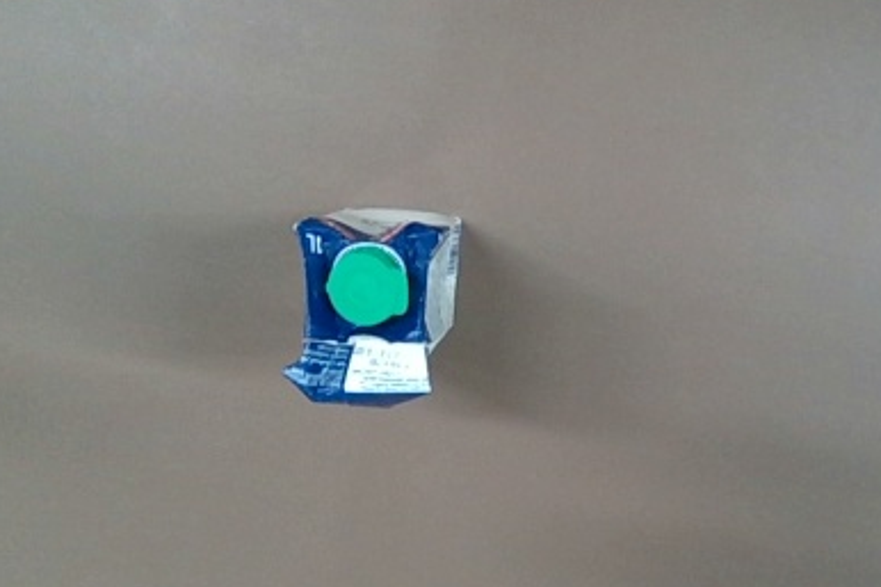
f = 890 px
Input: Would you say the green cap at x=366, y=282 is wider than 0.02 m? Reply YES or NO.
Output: YES
